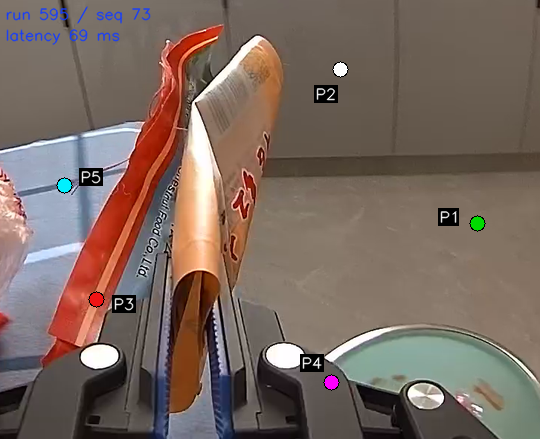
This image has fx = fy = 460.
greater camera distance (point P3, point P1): point P1
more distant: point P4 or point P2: point P2
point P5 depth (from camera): 39.7 cm
